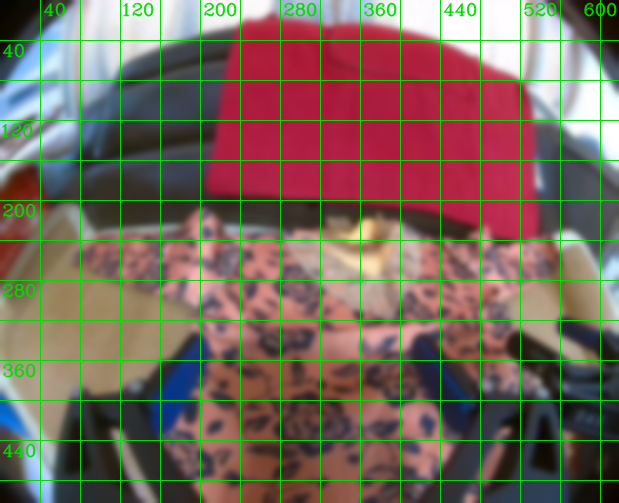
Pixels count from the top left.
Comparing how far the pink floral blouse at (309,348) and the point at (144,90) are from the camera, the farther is the point at (144,90).
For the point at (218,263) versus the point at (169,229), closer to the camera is the point at (218,263).
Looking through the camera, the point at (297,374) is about 0.245 metres away.
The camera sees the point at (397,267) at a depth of 0.349 metres.
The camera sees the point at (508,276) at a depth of 0.350 metres.
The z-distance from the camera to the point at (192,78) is 0.422 metres.
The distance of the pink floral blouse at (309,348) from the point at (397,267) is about 0.184 metres.
